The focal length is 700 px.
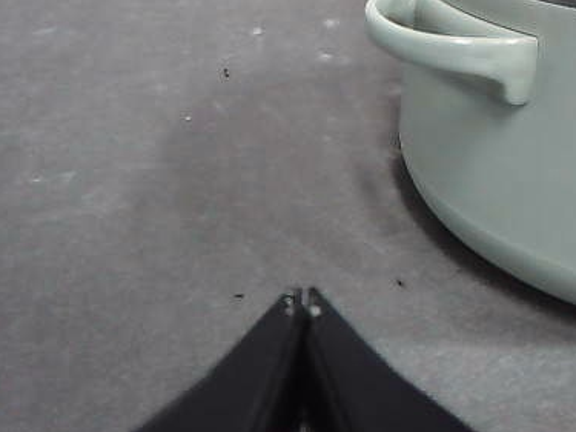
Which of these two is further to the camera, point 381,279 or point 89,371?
point 381,279

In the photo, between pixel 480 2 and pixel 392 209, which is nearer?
pixel 480 2

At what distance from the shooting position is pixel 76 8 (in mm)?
663

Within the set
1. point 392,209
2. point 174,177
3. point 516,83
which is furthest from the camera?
point 174,177

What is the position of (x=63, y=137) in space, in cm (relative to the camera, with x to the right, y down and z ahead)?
(-14.4, -5.1, 44.9)

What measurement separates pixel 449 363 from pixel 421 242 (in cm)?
7.5

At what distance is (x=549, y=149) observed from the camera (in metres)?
0.241

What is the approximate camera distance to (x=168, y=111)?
468 mm

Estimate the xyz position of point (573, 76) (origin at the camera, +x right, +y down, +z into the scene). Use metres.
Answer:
(0.093, -0.045, 0.223)

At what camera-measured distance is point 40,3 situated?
0.680 meters

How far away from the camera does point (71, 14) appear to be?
647 mm

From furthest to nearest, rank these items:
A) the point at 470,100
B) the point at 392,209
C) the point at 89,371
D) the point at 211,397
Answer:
the point at 392,209 > the point at 89,371 > the point at 470,100 > the point at 211,397

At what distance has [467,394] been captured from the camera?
10.35 inches

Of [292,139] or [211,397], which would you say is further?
[292,139]

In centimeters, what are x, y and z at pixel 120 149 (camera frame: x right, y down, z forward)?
(-10.3, -4.1, 43.0)

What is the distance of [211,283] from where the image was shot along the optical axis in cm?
32.3

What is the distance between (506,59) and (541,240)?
7.3cm

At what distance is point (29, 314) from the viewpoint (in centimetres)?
31.4

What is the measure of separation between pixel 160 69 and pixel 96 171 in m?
0.142

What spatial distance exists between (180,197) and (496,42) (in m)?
0.207

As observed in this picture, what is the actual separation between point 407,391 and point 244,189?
29.6 centimetres

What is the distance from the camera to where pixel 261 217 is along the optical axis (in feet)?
1.188
